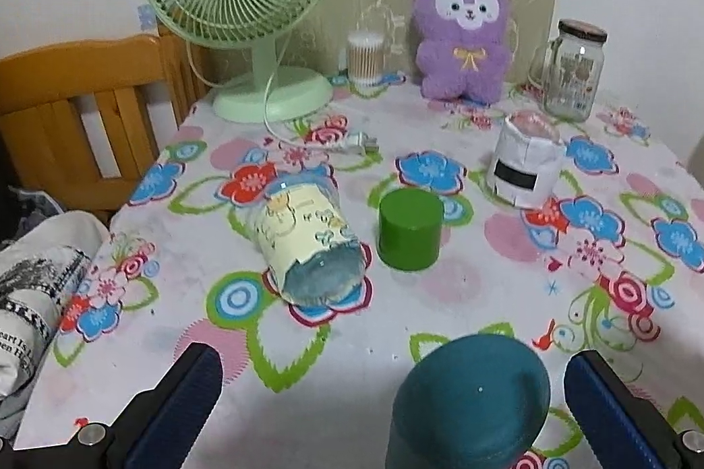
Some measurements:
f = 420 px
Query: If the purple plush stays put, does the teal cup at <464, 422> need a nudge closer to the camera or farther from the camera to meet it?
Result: Farther
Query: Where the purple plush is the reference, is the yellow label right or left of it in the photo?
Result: Left
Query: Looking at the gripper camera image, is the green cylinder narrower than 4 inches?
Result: Yes
